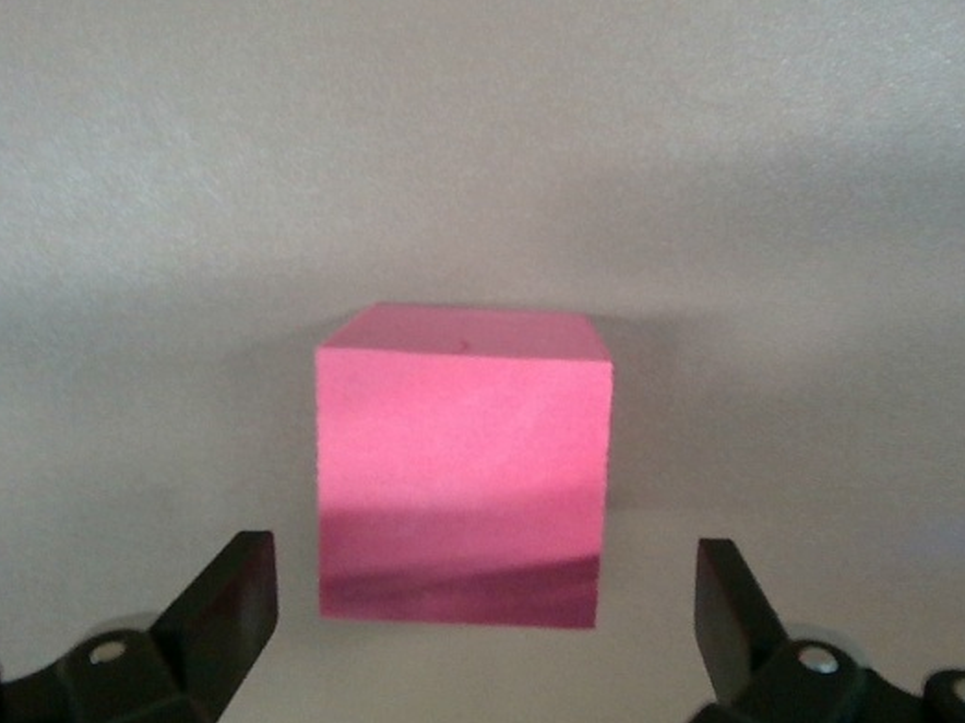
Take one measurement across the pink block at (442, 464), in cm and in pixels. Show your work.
True size ≈ 5.9 cm
Opposite edges: (319, 459), (606, 471)
Size in pixels = sqrt((606 - 319)^2 + (471 - 459)^2) = 287 px
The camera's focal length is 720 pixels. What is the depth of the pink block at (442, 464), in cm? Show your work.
Distance from the camera = focal length * true size / size in pixels = 720 * 5.9 / 287 = 14.8 cm
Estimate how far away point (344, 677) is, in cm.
21.8
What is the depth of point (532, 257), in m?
0.198
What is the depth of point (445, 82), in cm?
19.1
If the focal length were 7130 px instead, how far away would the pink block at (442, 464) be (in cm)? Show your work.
Distance from the camera = focal length * true size / size in pixels = 7130 * 5.9 / 287 = 146.6 cm
